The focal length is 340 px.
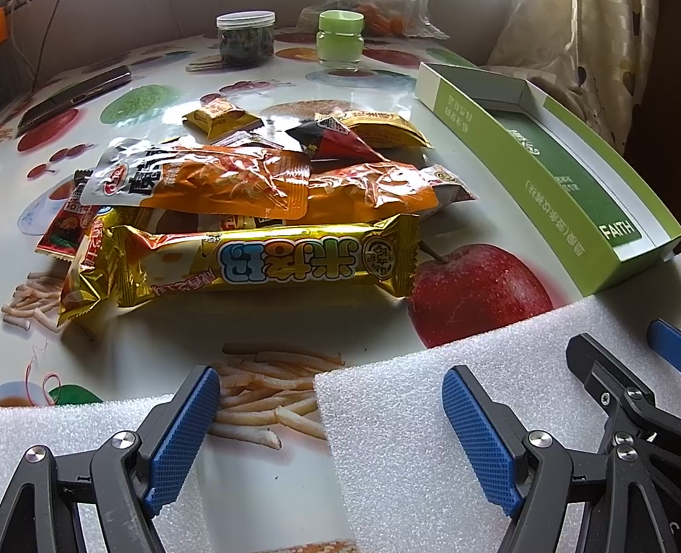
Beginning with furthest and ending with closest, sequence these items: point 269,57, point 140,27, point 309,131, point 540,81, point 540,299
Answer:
point 540,81
point 140,27
point 269,57
point 309,131
point 540,299

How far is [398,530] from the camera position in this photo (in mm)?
87

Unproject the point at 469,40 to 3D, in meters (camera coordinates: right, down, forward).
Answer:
(0.305, -0.550, 0.606)

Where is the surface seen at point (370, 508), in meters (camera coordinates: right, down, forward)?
(0.010, 0.076, 0.092)

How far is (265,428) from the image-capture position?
0.109 meters

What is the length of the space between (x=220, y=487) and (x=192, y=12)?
684 mm

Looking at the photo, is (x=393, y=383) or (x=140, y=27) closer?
(x=393, y=383)

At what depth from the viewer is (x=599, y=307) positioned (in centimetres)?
14.8

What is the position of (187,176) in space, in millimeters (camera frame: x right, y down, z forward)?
(-76, -51, 151)

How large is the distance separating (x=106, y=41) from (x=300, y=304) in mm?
650

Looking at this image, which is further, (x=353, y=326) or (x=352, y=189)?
(x=352, y=189)

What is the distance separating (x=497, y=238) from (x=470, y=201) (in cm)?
3.2

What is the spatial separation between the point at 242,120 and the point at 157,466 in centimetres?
20.8

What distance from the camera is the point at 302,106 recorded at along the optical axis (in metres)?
0.254

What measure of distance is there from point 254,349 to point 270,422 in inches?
1.18

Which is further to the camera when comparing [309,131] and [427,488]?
[309,131]

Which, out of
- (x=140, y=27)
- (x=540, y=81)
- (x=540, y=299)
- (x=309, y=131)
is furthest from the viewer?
(x=540, y=81)

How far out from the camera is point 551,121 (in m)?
0.281

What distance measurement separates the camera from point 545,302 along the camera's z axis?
0.155m

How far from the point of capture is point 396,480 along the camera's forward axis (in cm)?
9.8

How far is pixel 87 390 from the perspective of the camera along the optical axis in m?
0.105

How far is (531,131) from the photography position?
0.276 meters

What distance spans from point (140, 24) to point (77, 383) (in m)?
0.636
